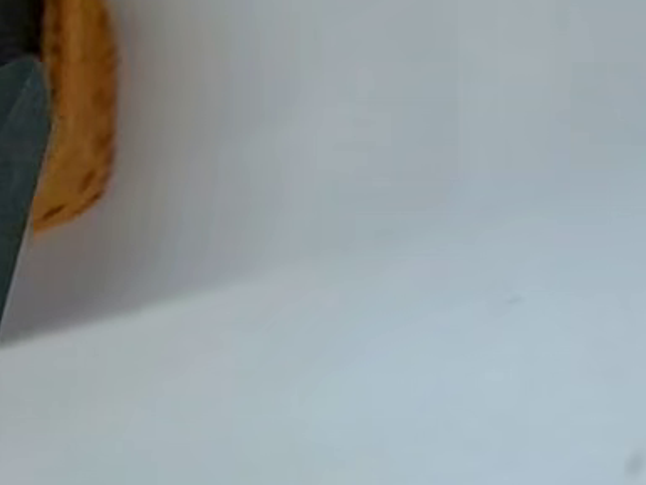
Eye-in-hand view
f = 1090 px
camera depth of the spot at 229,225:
48cm
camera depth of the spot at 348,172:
47cm
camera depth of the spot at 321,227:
46cm
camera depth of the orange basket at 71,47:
46cm
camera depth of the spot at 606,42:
44cm
